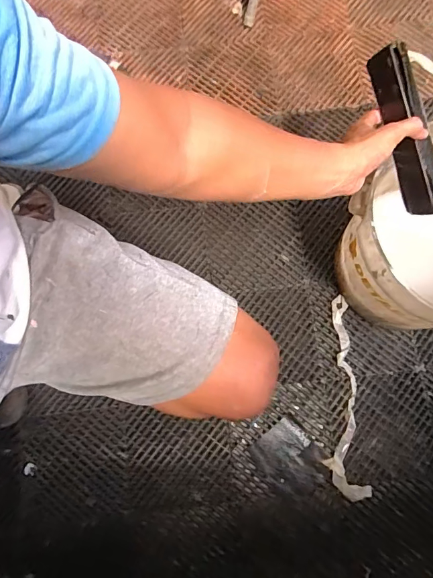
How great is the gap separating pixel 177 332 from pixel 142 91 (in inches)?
10.30

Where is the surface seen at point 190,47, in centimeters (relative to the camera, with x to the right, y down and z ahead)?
(-6.3, -57.1, 97.4)

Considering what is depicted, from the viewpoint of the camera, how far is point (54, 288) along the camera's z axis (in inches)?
19.10

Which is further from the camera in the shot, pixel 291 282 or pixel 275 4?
pixel 275 4

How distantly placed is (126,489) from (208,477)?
0.158m

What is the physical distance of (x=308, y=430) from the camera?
2.657ft

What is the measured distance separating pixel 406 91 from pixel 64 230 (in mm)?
466

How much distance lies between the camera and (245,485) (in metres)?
0.792

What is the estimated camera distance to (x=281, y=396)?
828 millimetres

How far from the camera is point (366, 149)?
1.653ft

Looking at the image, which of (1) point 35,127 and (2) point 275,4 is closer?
(1) point 35,127

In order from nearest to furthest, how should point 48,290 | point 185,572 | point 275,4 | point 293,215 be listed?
point 48,290, point 185,572, point 293,215, point 275,4

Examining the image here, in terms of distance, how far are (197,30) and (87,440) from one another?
957 millimetres

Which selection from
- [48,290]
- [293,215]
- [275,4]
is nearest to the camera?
[48,290]

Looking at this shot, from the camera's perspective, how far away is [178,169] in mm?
360

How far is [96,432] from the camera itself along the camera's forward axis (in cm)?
80.9

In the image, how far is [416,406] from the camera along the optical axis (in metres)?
0.825

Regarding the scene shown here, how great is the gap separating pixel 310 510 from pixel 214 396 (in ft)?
1.486

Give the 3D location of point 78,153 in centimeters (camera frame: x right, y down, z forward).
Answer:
(-9.3, -9.1, 27.7)

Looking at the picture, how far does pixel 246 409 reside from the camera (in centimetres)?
49.9

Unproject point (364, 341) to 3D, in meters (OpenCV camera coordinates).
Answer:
(0.306, 0.108, 0.850)

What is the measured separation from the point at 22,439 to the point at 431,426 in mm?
803

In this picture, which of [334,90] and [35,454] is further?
[334,90]
